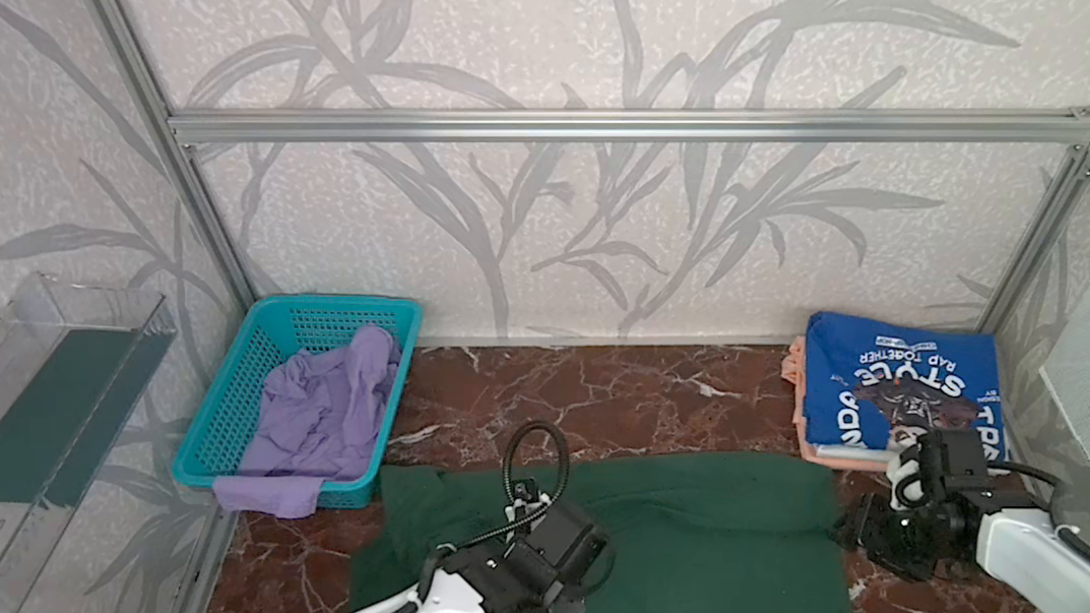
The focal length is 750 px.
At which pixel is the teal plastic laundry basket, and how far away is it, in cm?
(220, 443), 103.9 cm
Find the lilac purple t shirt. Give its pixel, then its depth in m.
(322, 416), 1.122 m
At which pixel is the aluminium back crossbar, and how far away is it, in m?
(1024, 127), 0.969 m
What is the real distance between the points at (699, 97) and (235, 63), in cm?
58.5
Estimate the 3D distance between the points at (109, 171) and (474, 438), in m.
0.565
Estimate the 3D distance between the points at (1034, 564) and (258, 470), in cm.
95.3
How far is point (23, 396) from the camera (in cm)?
74.1
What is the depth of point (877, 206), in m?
1.104
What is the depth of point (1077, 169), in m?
1.006
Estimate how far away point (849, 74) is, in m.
0.948
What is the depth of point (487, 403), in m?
1.170
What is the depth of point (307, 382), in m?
1.166
